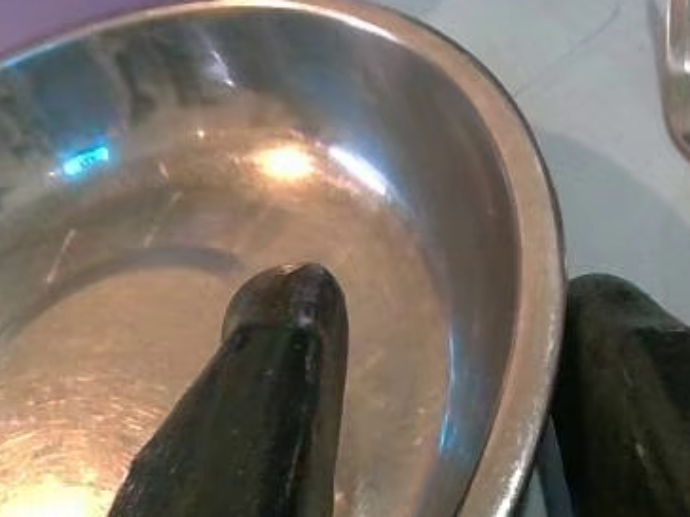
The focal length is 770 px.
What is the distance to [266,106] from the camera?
0.166 m

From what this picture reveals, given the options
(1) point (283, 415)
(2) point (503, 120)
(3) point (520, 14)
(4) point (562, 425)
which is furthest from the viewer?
(3) point (520, 14)

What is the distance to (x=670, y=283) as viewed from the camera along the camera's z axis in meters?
0.113

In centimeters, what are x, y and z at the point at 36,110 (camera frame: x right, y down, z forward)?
(-7.1, -3.4, 18.1)

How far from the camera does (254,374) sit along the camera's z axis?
0.074 m

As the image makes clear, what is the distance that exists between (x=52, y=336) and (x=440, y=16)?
11.2 cm

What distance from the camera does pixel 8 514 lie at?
13.7 cm

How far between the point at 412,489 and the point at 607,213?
0.055m

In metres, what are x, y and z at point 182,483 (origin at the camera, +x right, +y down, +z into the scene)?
(-0.013, 0.019, 0.064)

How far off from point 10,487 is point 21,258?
0.195 feet

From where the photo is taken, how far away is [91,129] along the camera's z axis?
0.182 meters

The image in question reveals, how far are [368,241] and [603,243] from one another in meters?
0.045

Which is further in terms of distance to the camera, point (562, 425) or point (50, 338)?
point (50, 338)

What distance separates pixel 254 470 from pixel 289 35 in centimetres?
11.1

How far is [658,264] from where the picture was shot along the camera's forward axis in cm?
11.6

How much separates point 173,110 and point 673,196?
0.109 meters

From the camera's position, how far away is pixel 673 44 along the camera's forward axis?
0.140 metres

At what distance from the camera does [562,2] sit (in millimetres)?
165

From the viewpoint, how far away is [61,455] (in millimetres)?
142

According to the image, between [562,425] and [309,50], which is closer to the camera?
[562,425]

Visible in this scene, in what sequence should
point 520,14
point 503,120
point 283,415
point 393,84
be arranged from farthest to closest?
point 520,14
point 393,84
point 503,120
point 283,415

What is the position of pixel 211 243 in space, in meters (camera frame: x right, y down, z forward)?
(-0.028, -0.003, 0.166)

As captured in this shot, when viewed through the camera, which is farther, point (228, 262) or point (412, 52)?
point (228, 262)
